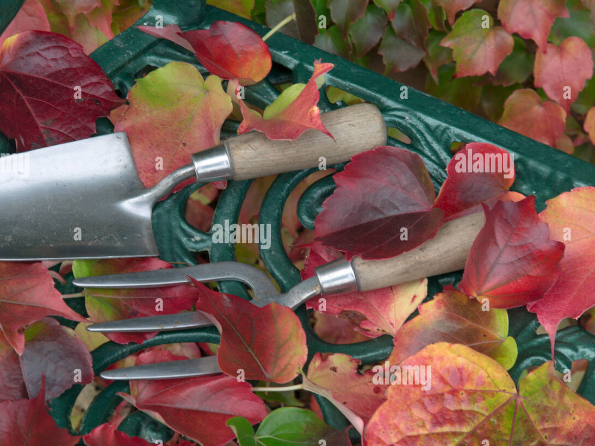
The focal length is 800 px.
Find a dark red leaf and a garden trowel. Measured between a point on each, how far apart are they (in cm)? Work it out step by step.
Dark red leaf: at (380, 206), depth ≈ 48.7 cm
Garden trowel: at (106, 192), depth ≈ 52.9 cm
Gap across the image ≈ 17.5 cm
Depth gap = 52.9 - 48.7 = 4.2 cm
Straight-line distance = √(gap across the image² + depth gap²) = √(17.5² + 4.2²) = 18.0 cm
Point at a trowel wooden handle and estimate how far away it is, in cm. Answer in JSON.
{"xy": [309, 144], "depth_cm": 51.1}
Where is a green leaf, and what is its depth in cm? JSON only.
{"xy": [296, 438], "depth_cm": 47.3}
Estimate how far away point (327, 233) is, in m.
0.49
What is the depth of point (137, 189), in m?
0.53
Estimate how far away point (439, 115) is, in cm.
52.4
